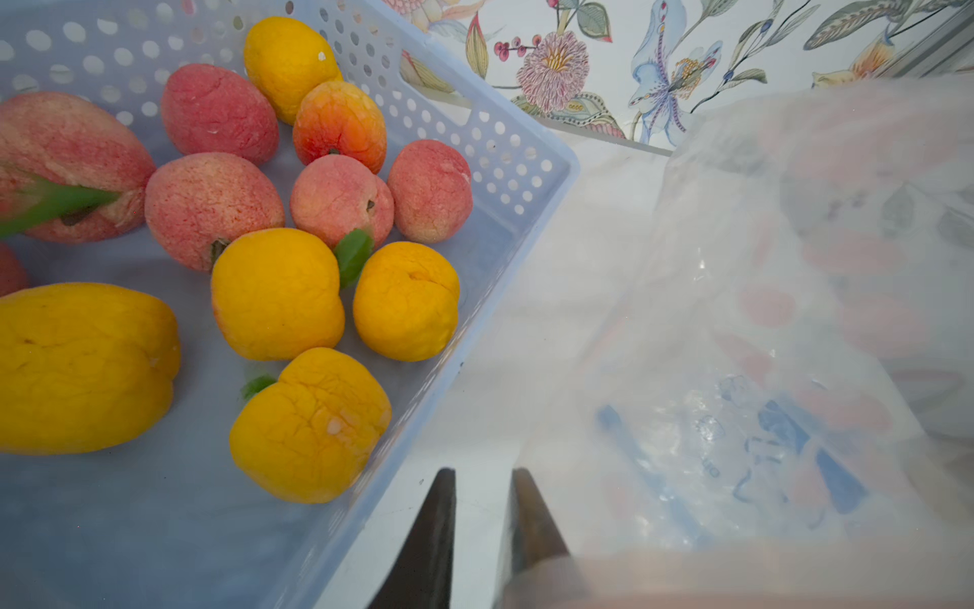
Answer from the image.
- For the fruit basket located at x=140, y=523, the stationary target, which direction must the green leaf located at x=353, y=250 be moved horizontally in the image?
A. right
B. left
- B
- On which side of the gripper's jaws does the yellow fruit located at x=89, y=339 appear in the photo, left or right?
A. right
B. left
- B
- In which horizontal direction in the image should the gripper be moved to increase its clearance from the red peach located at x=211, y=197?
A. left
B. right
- B
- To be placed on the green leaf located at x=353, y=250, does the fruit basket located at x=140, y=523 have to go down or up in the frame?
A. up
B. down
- A
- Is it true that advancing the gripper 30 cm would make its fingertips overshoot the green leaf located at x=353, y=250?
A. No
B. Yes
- B
